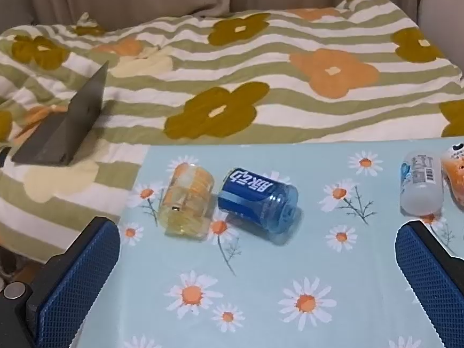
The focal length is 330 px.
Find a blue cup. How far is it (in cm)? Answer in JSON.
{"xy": [259, 204], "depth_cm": 38.3}
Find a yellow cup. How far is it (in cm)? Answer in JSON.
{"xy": [187, 198], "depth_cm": 39.6}
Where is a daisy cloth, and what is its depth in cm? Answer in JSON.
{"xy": [262, 308], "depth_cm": 33.1}
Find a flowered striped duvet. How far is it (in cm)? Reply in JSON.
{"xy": [262, 78], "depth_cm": 97.5}
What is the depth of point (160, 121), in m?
0.916
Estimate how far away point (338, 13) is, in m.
1.449
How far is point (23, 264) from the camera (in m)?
0.824
